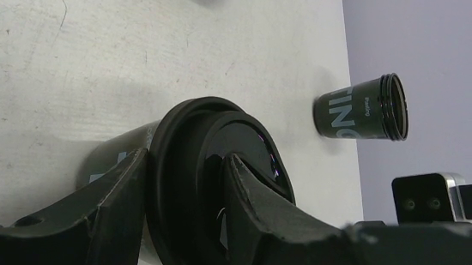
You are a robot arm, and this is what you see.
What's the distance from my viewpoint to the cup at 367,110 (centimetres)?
around 42 cm
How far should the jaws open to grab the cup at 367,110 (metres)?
around 0.07 m
